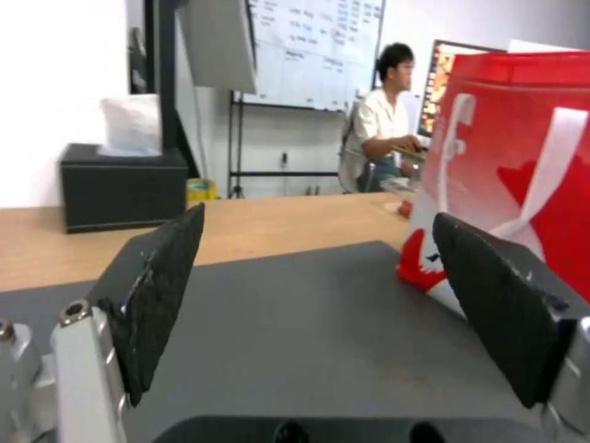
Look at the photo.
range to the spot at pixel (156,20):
69 cm
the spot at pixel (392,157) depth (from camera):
204 cm
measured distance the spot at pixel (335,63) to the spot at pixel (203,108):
143 cm
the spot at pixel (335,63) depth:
317 cm
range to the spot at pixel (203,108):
269 cm
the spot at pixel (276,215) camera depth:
71 cm
